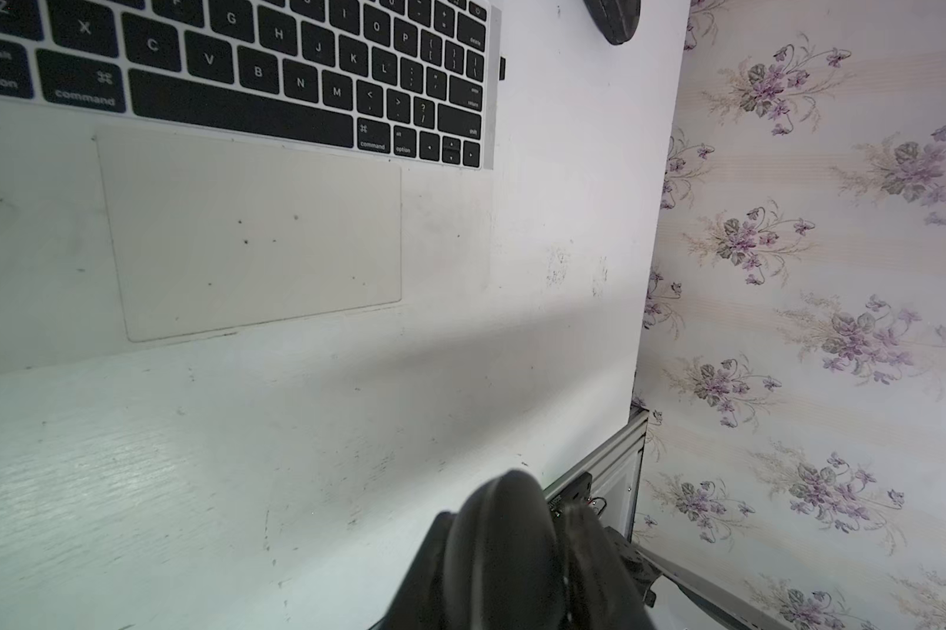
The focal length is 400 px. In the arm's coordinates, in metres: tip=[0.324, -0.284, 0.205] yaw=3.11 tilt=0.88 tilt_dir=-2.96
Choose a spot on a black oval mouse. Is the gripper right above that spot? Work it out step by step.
Black oval mouse: pixel (505, 541)
Spot straight below the gripper: (521, 526)
Gap right in the image ≈ -0.012 m
Gap up in the image ≈ 0.009 m (measured parallel to the ground, though from here the point appears below the landing spot)
Image right, in the arm's axes = (cos(yaw), sin(yaw)) = (cos(3.11), sin(3.11)) = (-1.000, 0.032)
Image up, in the arm's axes = (-sin(yaw), cos(yaw)) = (-0.032, -1.000)
Move = gap right × image right + gap up × image up = -0.012 × (-1.000, 0.032) + 0.009 × (-0.032, -1.000) = (0.012, -0.009) m
New position = tip + move = (0.324, -0.284) + (0.012, -0.009) = (0.336, -0.293) m
Distance to move = √(0.012² + (-0.009)²) = 0.015 m
Lined up (within 0.02 m)? 0.015 < 0.02, so yes
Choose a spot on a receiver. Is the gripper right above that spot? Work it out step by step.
Receiver: pixel (502, 68)
Spot straight below the gripper: (521, 526)
Gap right in the image ≈ 0.197 m (measured parallel to the ground, though from here the point appears left of the landing spot)
Gap up in the image ≈ 0.148 m
Image right, in the arm's axes = (cos(yaw), sin(yaw)) = (cos(3.11), sin(3.11)) = (-1.000, 0.032)
Image up, in the arm's axes = (-sin(yaw), cos(yaw)) = (-0.032, -1.000)
Move = gap right × image right + gap up × image up = 0.197 × (-1.000, 0.032) + 0.148 × (-0.032, -1.000) = (-0.202, -0.142) m
New position = tip + move = (0.324, -0.284) + (-0.202, -0.142) = (0.122, -0.426) m
Distance to move = √((-0.202)² + (-0.142)²) = 0.247 m
Lined up (within 0.02 m)? 0.247 ≥ 0.02, so no
